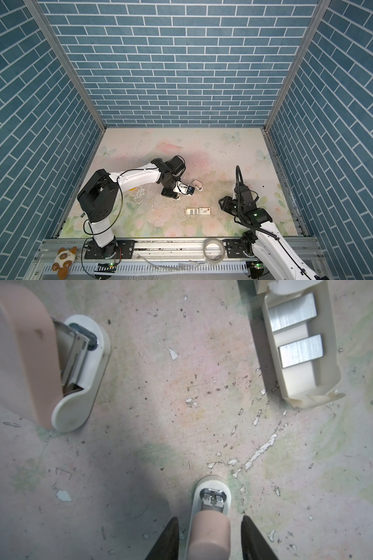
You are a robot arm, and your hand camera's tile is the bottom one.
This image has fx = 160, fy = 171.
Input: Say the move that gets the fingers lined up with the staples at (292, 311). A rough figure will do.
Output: 5 cm to the right, 11 cm up
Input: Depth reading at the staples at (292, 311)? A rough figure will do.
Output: 9 cm
